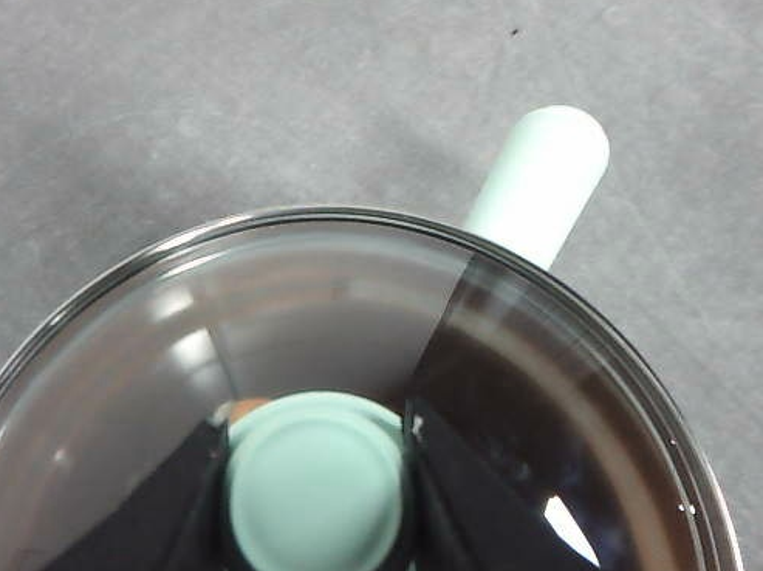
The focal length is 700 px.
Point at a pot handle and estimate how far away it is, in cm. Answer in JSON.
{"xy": [544, 177], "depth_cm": 21.5}
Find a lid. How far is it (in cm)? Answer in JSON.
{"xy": [383, 308], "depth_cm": 17.1}
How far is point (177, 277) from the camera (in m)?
0.165
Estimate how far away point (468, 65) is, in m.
0.385
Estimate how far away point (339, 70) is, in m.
0.387
